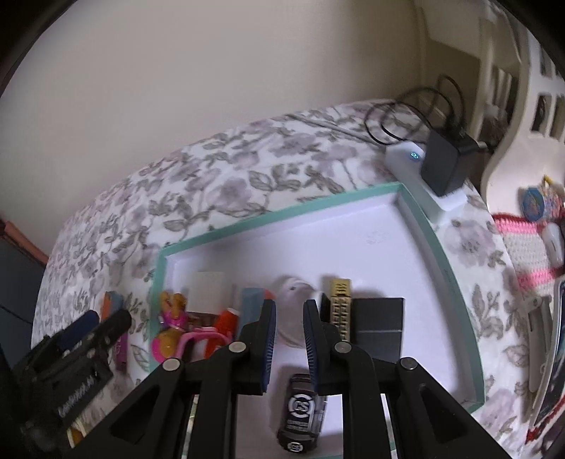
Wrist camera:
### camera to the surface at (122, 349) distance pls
20.5 cm

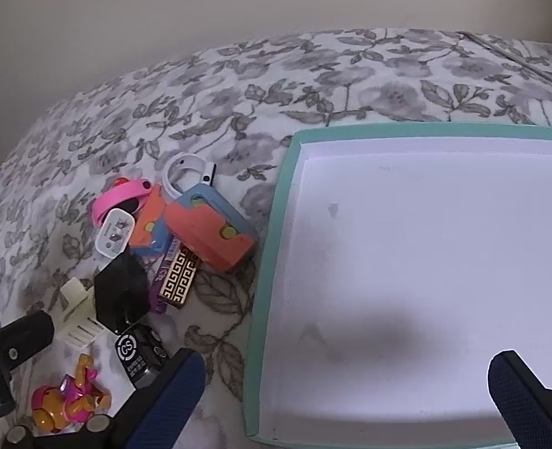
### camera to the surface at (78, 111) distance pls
62.2 cm

